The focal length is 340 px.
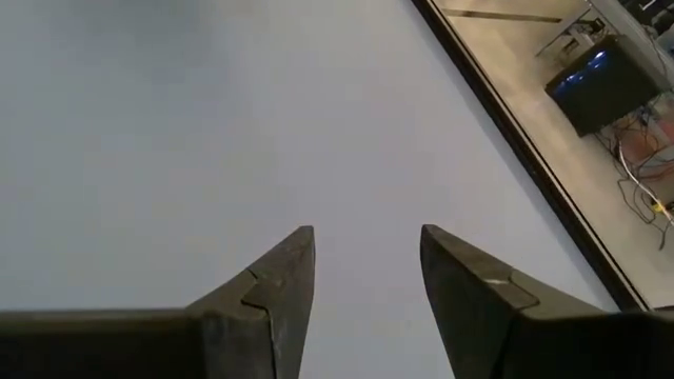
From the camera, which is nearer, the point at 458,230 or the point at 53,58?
the point at 53,58

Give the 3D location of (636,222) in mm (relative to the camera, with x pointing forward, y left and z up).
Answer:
(2148, -1908, -223)

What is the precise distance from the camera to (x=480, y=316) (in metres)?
0.071

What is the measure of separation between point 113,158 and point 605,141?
3172mm

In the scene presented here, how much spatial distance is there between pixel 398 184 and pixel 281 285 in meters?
0.250

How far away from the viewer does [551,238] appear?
1.175ft

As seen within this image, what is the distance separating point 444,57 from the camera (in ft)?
1.465

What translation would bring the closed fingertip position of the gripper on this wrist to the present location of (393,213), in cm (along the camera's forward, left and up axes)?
(18.1, -3.8, -0.3)

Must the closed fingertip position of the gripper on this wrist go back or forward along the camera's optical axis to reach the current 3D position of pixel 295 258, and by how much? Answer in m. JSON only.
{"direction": "back", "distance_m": 0.029}

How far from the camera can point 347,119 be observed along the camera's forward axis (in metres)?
0.320

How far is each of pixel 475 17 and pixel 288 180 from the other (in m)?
2.985

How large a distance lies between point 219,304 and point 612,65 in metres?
2.984

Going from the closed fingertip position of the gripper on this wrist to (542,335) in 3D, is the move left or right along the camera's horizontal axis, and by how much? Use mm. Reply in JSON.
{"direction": "right", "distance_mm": 22}

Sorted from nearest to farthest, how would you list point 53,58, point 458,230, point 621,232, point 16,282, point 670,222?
point 16,282
point 53,58
point 458,230
point 621,232
point 670,222

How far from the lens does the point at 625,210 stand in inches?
85.60

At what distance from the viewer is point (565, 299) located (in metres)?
0.062

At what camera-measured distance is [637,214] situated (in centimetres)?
220.6

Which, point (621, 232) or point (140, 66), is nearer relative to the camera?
point (140, 66)

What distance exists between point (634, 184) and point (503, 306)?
312.6 centimetres

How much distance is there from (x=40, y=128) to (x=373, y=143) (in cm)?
24.4

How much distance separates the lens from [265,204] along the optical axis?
0.247 meters

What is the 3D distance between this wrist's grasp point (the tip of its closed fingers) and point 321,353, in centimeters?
13.7

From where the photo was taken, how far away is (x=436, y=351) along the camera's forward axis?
0.806 feet

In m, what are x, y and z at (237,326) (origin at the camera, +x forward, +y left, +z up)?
(0.047, 0.014, -0.019)

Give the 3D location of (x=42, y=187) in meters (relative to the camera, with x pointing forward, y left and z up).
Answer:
(0.196, 0.169, 0.000)

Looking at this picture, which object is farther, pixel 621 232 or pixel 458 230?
pixel 621 232

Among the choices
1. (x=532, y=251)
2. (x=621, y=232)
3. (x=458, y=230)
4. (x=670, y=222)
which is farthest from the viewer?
(x=670, y=222)
